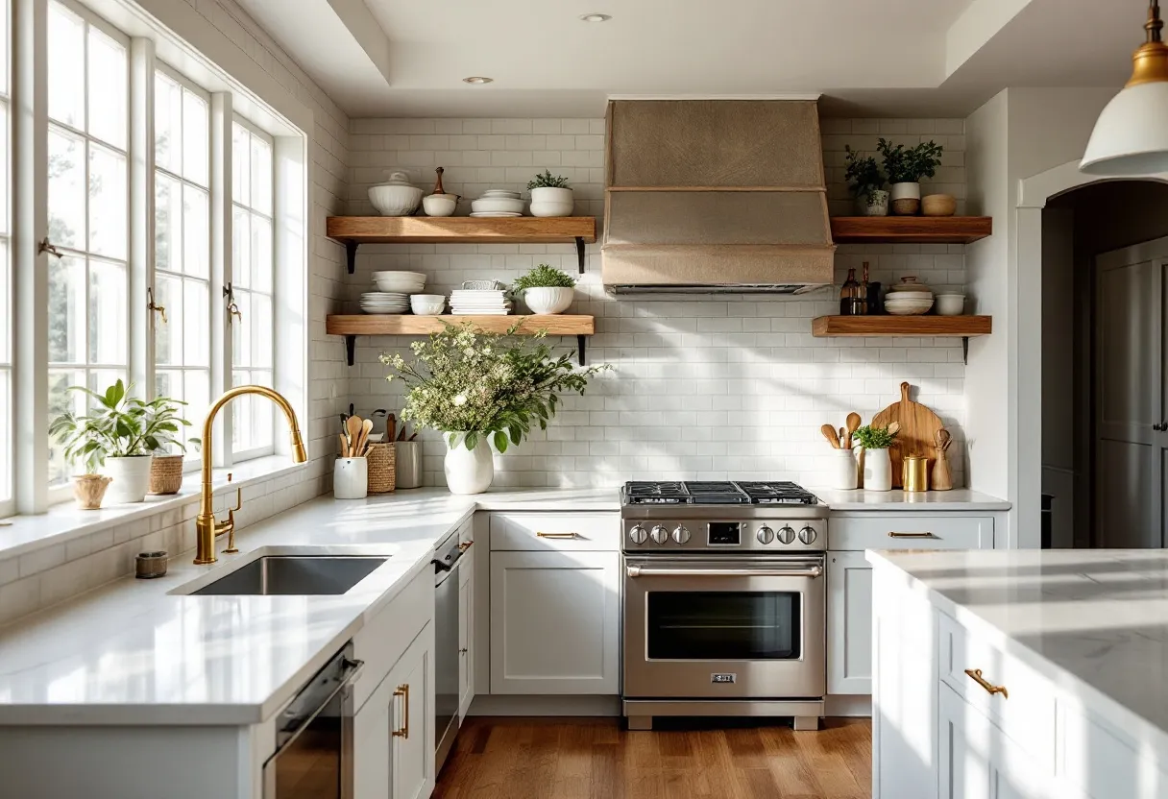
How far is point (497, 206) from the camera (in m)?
4.41
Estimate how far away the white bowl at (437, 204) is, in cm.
444.1
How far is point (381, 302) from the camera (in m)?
4.44
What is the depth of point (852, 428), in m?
4.60
